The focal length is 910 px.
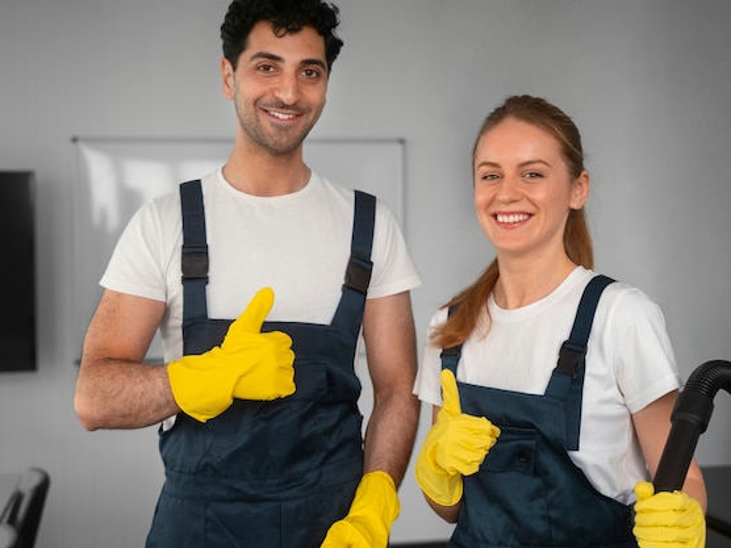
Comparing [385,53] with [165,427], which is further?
[385,53]

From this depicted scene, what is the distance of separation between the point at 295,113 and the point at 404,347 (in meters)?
0.46

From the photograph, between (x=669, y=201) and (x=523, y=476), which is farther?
(x=669, y=201)

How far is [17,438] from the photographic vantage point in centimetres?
350

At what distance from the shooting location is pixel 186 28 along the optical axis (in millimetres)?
3548

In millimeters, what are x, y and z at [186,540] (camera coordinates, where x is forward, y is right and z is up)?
(1477, -292, -434)

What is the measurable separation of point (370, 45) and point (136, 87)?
0.94 m

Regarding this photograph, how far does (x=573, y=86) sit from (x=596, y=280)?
101 inches

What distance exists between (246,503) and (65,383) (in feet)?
7.43

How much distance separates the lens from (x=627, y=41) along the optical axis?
3805 mm

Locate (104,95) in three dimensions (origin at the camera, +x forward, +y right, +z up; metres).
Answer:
(3.51, -1.01, 0.69)

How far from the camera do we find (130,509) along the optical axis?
11.7 feet

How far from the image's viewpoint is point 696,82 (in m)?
3.84

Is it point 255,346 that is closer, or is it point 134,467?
point 255,346

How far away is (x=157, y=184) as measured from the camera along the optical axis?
351 cm

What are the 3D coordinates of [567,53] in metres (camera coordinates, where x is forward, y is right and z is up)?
(3.77, 0.84, 0.92)

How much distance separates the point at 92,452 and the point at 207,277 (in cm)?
228

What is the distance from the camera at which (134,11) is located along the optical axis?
3525 millimetres

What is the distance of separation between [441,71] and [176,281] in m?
2.40

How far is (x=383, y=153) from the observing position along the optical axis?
144 inches

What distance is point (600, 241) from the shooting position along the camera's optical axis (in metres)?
3.80
